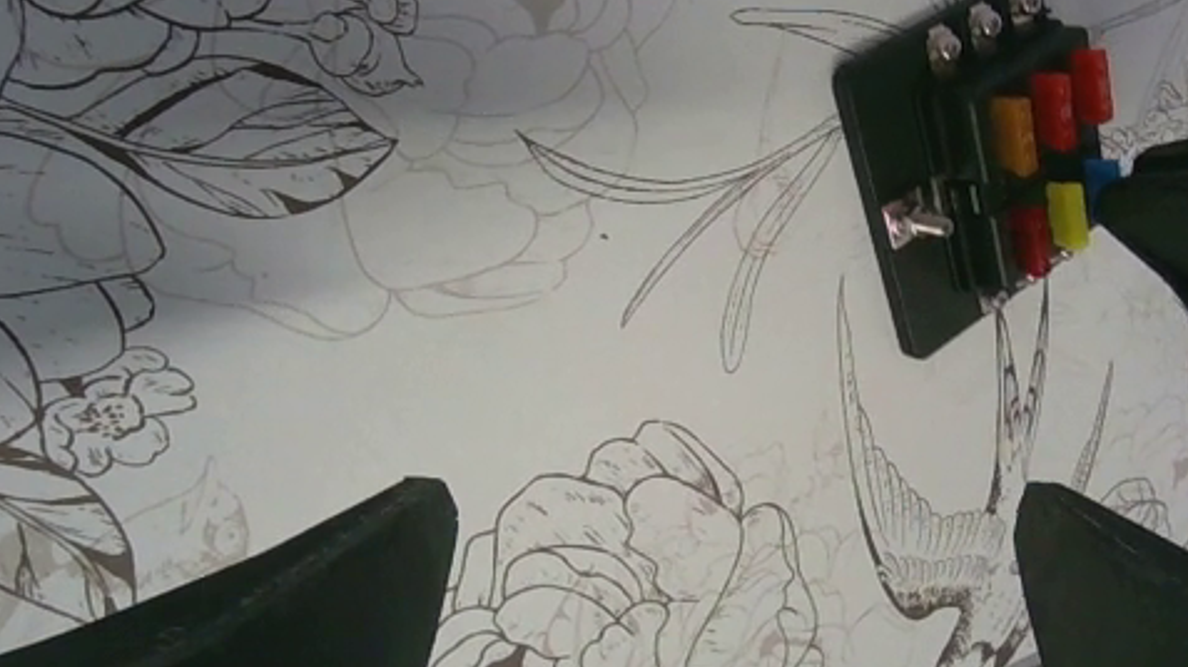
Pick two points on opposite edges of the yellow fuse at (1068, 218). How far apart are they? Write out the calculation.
Physical size ≈ 1.8 cm
Edge pixels: (1063, 183), (1073, 250)
Size in the image = √((1073 - 1063)² + (250 - 183)²) = 68 px
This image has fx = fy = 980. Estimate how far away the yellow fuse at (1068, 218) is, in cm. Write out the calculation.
Distance = focal length × physical size / size in the image = 980 × 1.8 / 68 = 25.9 cm
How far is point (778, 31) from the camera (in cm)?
22.3
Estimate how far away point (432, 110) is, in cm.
18.5
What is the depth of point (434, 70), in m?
0.184
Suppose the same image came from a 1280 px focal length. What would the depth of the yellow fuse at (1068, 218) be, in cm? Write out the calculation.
Distance = focal length × physical size / size in the image = 1280 × 1.8 / 68 = 33.9 cm
